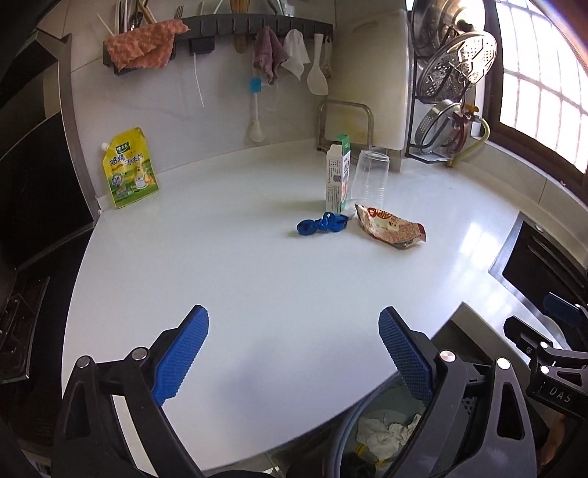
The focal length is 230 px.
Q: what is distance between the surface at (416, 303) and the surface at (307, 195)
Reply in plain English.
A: Straight line: 0.281 meters.
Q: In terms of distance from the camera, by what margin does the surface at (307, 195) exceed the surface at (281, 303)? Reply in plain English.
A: Depth difference is 0.190 meters.
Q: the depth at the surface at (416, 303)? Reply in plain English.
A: Approximately 0.221 meters.
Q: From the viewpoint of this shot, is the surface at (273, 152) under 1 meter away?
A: Yes.
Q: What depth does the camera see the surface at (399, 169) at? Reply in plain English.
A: It's about 0.525 meters away.
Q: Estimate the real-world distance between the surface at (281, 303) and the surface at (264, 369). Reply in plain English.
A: It's about 0.075 meters.
